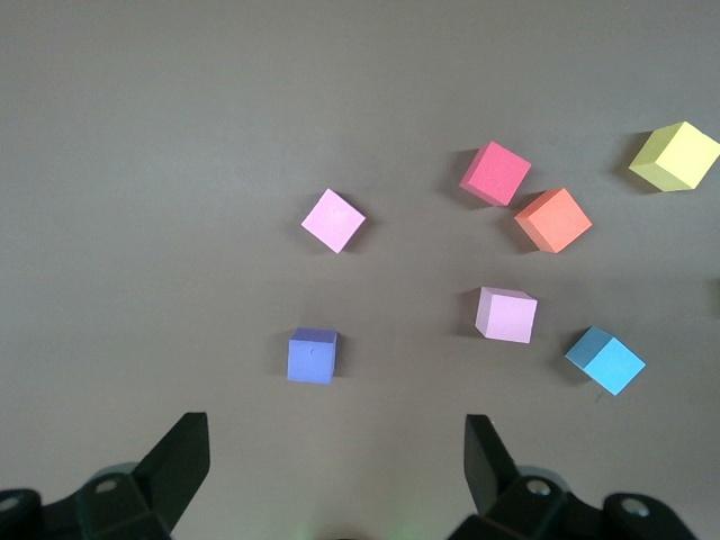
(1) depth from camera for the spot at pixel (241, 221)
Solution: About 636 mm
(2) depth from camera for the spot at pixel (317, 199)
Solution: About 627 mm
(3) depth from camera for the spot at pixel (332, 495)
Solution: About 689 mm
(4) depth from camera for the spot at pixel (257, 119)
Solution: About 616 mm
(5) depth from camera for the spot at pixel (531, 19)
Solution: About 586 mm
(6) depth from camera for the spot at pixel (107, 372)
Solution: About 674 mm
